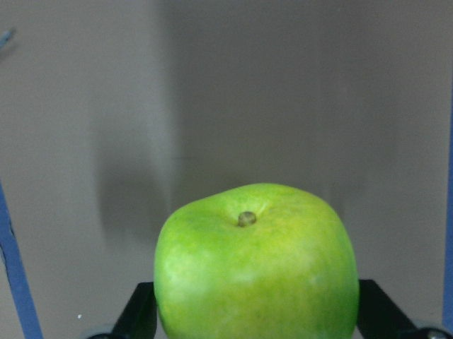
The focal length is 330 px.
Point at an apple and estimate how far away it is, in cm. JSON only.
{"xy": [255, 261], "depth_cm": 11.6}
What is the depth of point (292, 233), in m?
0.12
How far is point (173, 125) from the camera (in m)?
0.15
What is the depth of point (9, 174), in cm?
15.4
